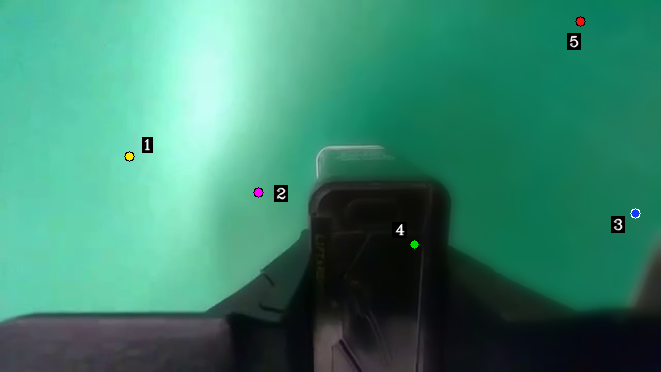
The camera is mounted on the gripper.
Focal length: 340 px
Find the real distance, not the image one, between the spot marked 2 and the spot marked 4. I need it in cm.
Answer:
9.2
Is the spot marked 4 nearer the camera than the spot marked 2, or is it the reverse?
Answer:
spot marked 4
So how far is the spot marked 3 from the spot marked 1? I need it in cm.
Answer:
24.7
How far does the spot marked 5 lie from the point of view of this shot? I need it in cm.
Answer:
14.7
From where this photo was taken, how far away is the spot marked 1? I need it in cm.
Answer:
14.6
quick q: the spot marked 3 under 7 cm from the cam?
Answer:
No
